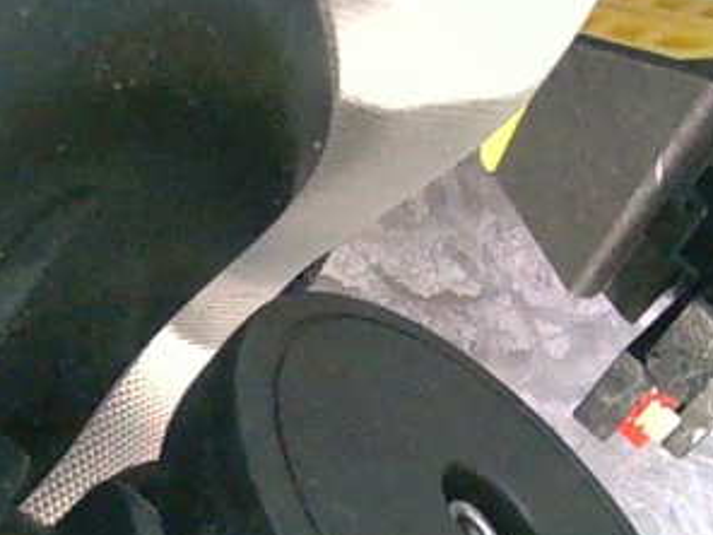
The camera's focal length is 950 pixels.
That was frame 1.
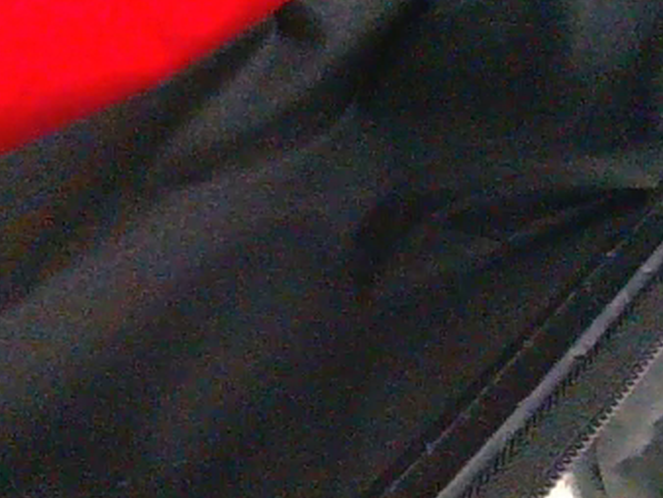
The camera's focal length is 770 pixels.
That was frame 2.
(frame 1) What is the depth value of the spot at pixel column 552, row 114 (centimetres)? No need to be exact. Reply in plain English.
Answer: From where the picture was taken, the spot at pixel column 552, row 114 is about 20 centimeters away.
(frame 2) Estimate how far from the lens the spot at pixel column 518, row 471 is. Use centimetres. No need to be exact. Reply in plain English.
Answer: Judging by eye, the spot at pixel column 518, row 471 is 11 centimeters from the camera.
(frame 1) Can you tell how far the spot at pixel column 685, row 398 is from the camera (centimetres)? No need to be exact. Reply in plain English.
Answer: Looking through the camera, the spot at pixel column 685, row 398 is about 17 centimeters away.
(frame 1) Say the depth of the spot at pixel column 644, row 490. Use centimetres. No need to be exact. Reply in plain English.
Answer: Along the camera's viewing axis, the spot at pixel column 644, row 490 is 33 centimeters out.
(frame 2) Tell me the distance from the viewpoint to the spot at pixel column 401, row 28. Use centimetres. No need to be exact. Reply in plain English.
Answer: Relative to the camera, the spot at pixel column 401, row 28 sits at a depth of 19 centimeters.
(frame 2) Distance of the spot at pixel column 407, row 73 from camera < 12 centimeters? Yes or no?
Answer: No
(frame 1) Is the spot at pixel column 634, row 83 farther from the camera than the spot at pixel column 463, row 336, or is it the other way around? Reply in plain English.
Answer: Comparing how far the spot at pixel column 634, row 83 and the spot at pixel column 463, row 336 are from the camera, the farther is the spot at pixel column 463, row 336.
